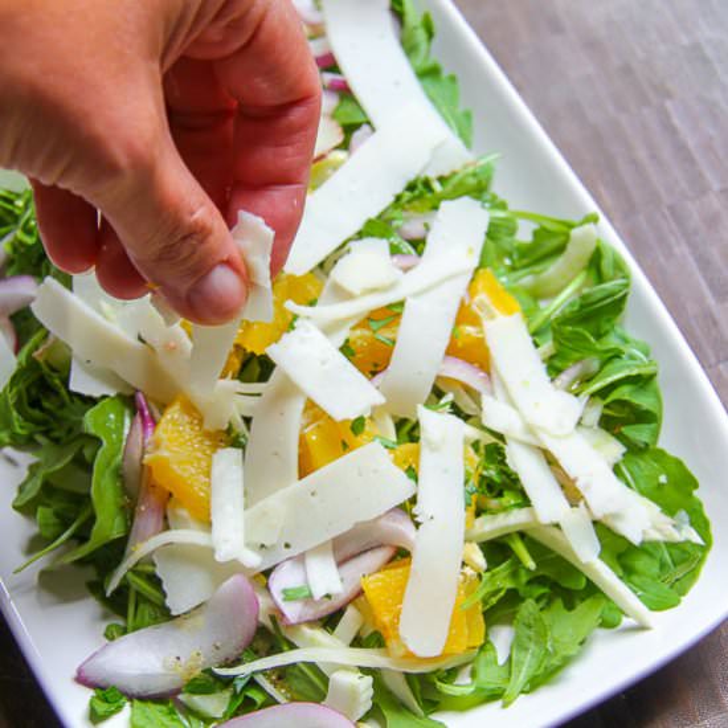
<question>Is the yellow citrus piece at column 184, row 455's width bigger than 5 cm? Return a boolean.</question>
<answer>False</answer>
<question>I need the length of the yellow citrus piece at column 184, row 455. [cm] No need to be exact.</question>
<answer>4 cm</answer>
<question>What's the overall length of the red onion slice at column 178, row 645 in cm? No need to be exact.</question>
<answer>6 cm</answer>
